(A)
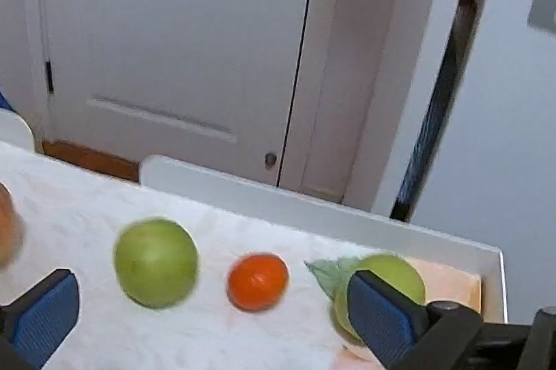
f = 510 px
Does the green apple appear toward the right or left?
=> Left
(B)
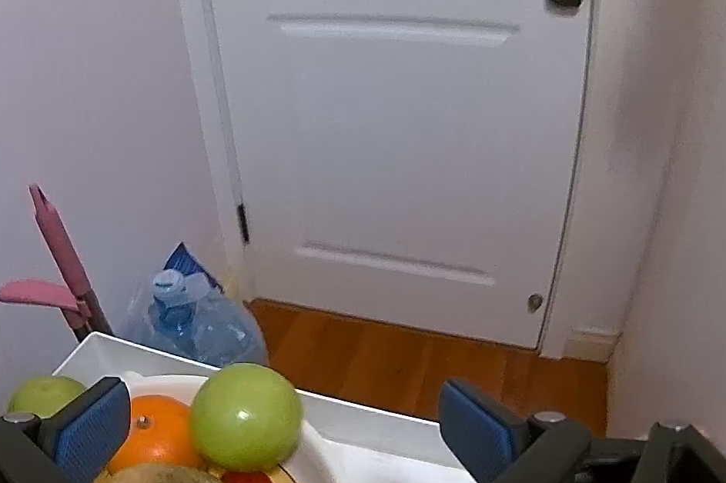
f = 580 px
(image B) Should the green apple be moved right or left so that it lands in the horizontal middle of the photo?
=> Right
